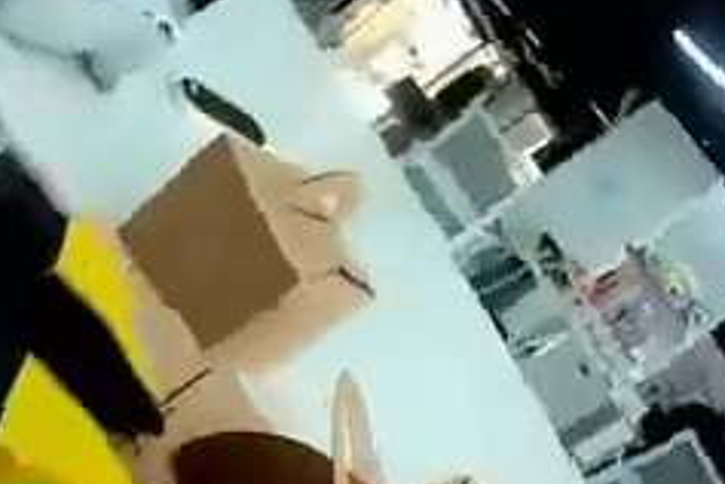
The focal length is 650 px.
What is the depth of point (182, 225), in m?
0.304
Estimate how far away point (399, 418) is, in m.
0.463
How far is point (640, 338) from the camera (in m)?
3.332
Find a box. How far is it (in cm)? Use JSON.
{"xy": [237, 243], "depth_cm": 29.4}
